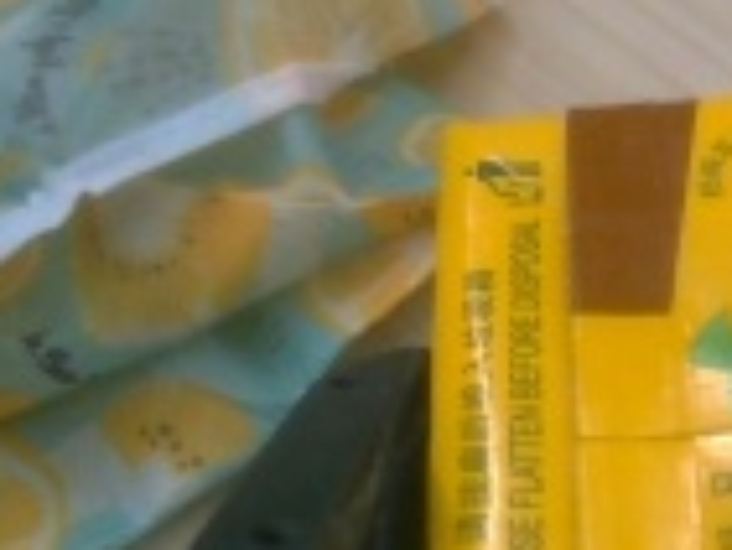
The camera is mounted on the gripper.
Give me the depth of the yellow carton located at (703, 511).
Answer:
Roughly 7.6 cm.
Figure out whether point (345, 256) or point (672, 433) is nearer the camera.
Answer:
Point (672, 433) sits closer.
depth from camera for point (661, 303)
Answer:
Roughly 8.7 cm.
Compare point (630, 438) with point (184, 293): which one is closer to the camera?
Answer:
Point (630, 438) is closer.
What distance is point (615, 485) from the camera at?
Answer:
The camera is 8.0 cm from point (615, 485).
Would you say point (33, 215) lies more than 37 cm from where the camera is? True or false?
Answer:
false
